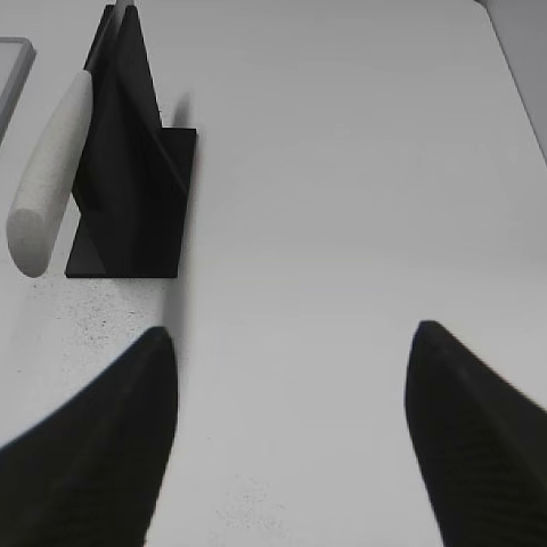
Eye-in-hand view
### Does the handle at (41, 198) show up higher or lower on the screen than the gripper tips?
Higher.

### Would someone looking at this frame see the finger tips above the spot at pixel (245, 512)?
Yes.

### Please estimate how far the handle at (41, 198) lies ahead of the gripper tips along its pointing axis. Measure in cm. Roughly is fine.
14 cm.

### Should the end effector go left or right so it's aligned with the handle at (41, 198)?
Left.

